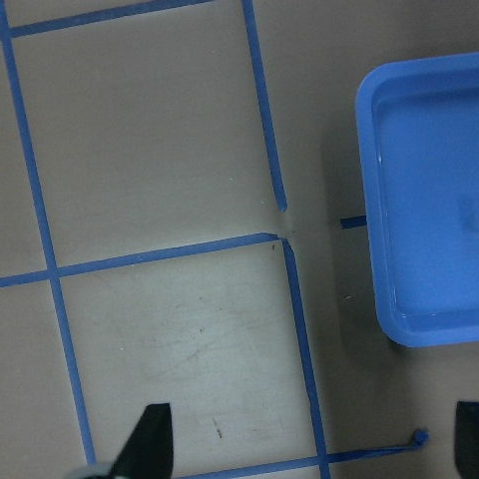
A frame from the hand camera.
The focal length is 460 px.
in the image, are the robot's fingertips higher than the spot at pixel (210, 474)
yes

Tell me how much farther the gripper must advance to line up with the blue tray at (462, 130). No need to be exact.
around 31 centimeters

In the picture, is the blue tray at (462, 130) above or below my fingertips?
above

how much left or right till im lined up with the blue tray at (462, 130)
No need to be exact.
17 centimeters to the right

